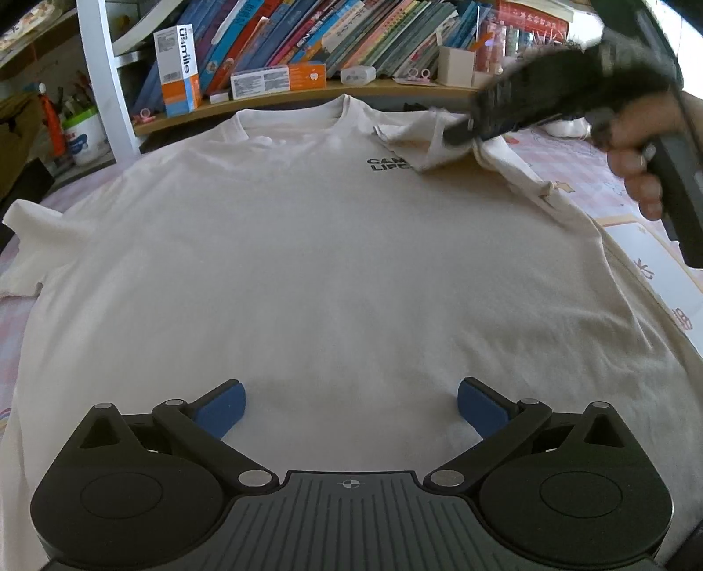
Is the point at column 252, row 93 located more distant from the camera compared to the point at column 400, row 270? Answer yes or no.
Yes.
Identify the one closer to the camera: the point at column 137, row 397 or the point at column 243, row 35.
The point at column 137, row 397.
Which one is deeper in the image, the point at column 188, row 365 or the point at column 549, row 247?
The point at column 549, row 247.
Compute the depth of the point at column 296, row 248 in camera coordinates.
About 22.0 cm.
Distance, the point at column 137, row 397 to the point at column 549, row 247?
About 29.9 cm.
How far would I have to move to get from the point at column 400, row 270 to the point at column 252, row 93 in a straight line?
About 39.7 cm.
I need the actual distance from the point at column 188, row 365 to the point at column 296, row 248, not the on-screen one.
About 10.6 cm.
